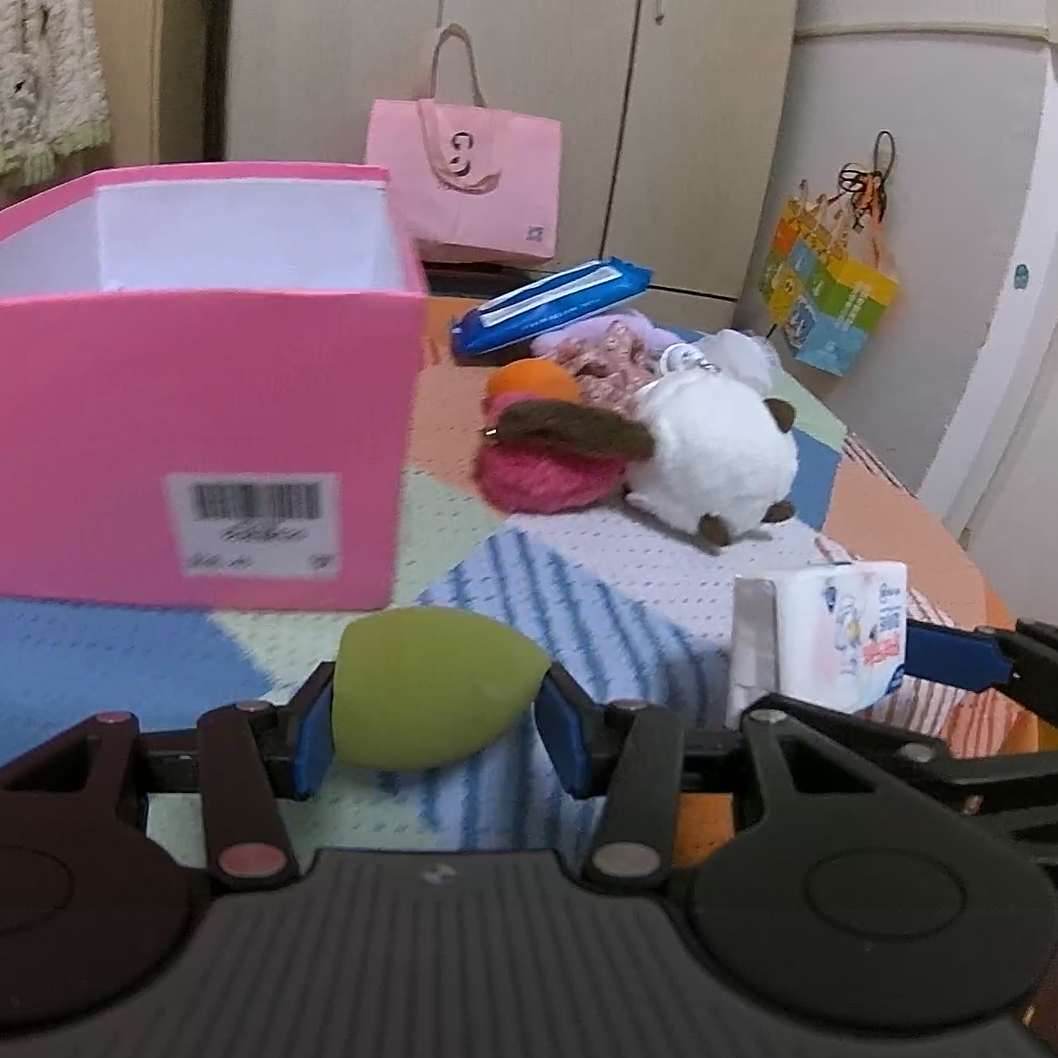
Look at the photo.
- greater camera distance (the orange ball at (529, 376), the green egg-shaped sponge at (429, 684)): orange ball
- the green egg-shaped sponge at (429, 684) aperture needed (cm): 4.8
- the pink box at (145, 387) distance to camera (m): 0.152
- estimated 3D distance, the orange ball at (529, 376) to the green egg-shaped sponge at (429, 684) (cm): 20.5
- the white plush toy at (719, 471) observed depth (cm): 24.1
